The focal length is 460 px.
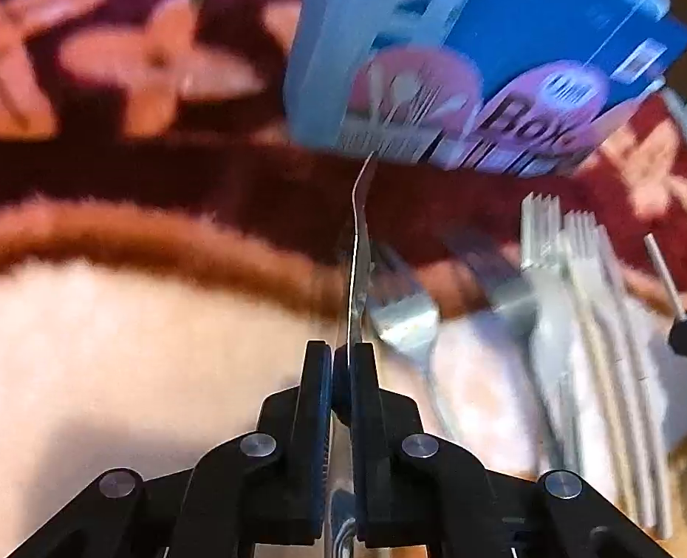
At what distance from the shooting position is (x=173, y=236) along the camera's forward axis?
15.7cm

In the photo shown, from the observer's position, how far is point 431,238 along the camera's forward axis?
0.19 m

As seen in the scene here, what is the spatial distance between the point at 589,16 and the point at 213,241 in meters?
0.16

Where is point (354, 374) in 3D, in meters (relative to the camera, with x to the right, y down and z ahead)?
(0.002, 0.022, 0.103)

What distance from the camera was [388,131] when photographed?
18.7cm

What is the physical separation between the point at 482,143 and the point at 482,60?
50 millimetres

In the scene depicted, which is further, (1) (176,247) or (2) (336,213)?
(2) (336,213)

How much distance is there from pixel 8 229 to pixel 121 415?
82mm

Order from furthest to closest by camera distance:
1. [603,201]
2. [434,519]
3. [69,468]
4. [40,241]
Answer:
[603,201] → [40,241] → [69,468] → [434,519]

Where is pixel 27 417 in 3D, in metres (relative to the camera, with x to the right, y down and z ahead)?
(-0.103, 0.048, 0.119)

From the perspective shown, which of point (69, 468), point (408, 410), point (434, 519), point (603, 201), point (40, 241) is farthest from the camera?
point (603, 201)

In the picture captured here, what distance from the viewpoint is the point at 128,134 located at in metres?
0.17

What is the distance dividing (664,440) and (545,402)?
95mm

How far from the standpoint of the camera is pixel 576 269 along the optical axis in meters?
0.21

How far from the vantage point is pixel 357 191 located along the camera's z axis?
187 millimetres

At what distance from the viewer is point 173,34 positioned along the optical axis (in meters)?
0.20

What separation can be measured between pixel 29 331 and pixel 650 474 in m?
0.28

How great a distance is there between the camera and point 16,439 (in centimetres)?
11.5

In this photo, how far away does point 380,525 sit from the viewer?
0.208ft

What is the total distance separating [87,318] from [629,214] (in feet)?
0.96

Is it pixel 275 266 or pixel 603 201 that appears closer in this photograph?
pixel 275 266

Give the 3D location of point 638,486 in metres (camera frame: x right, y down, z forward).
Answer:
(0.140, 0.103, 0.169)

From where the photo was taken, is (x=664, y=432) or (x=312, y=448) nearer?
(x=312, y=448)
